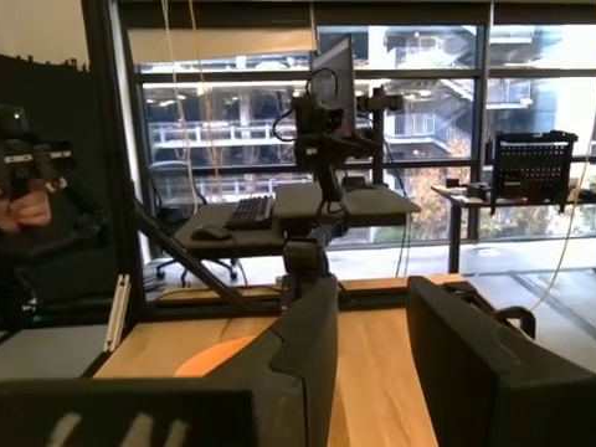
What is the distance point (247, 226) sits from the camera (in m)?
1.412

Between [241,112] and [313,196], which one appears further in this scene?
[241,112]

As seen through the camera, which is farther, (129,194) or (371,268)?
(371,268)

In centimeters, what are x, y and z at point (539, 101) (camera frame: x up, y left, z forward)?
(135.8, -267.5, 419.2)

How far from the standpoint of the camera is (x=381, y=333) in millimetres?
790

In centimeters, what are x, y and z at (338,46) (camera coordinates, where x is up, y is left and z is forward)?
(57.2, -13.3, 129.1)

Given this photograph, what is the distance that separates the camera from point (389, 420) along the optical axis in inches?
21.47

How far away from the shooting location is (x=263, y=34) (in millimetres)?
3721

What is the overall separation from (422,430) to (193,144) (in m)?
3.864

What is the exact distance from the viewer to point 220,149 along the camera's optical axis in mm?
4057

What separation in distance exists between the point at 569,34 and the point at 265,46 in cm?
325.2

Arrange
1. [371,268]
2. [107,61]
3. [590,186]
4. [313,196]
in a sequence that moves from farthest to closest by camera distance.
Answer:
[371,268] > [590,186] > [313,196] > [107,61]

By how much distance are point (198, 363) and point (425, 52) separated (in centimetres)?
440.7

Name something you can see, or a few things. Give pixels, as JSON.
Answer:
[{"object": "person", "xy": [30, 209]}]

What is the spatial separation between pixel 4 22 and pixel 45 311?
3.137 meters

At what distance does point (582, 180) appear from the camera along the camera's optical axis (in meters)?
2.655

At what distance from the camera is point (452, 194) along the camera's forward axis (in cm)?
289.5

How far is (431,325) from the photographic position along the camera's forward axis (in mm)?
82
